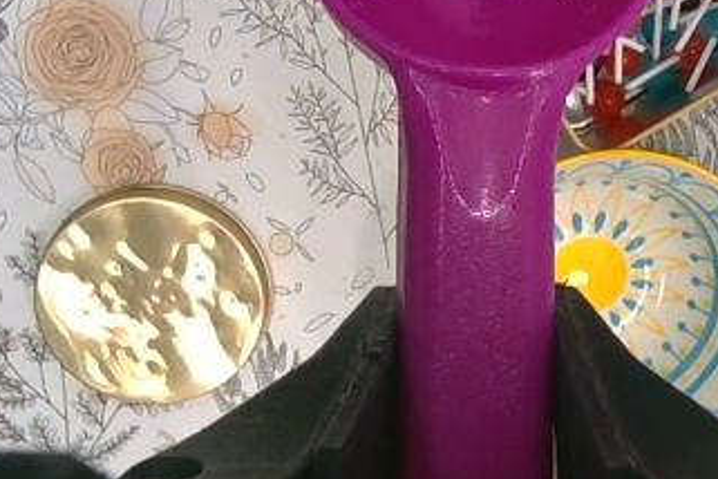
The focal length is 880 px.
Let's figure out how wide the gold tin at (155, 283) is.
about 3.2 inches

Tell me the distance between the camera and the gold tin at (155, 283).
about 12.6 inches

